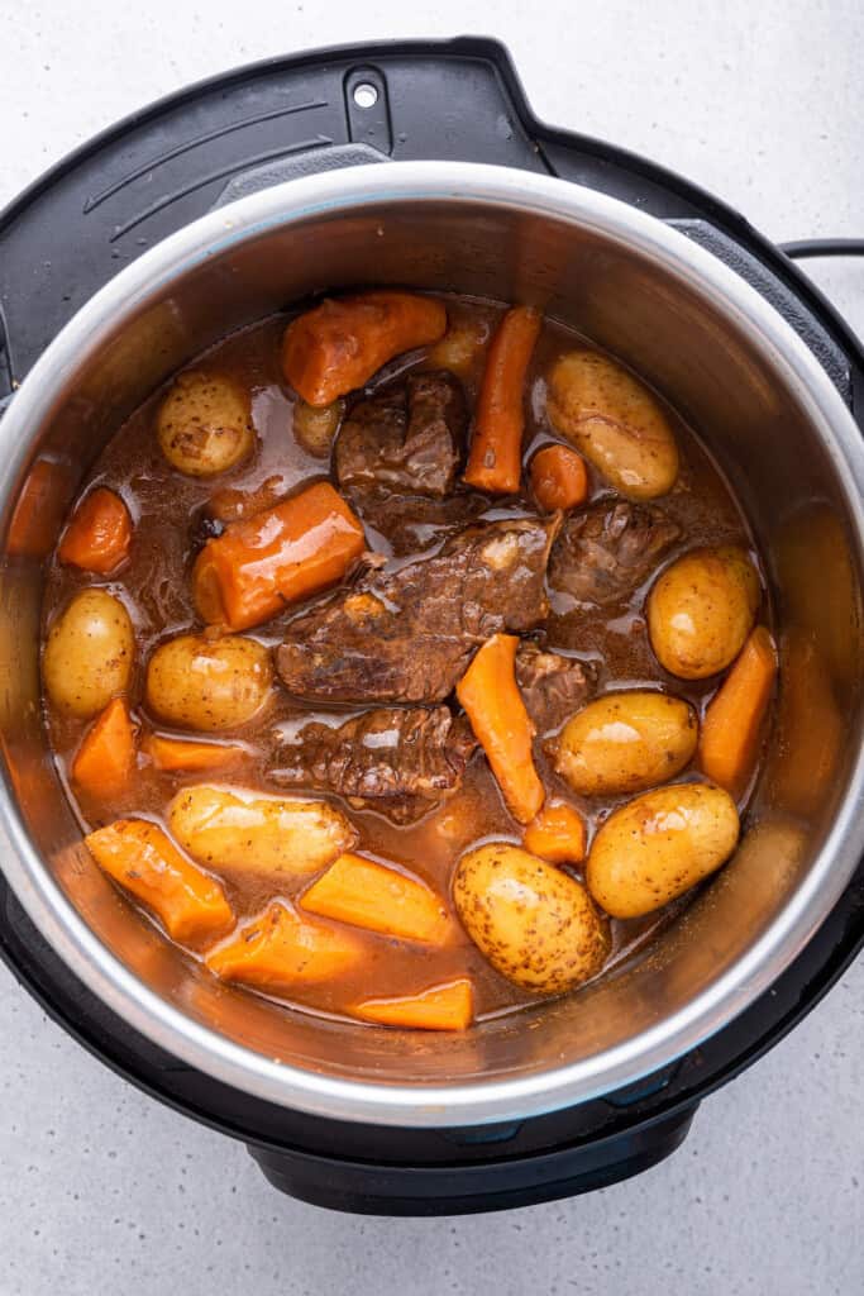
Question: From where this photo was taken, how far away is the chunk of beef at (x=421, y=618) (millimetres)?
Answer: 528

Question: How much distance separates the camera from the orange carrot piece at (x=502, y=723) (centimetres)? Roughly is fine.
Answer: 52

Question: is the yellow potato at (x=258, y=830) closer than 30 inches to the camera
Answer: Yes

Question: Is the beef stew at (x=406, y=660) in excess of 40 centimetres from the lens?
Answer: Yes

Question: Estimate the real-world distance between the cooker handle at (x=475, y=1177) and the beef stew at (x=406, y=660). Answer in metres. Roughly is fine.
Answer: 0.15

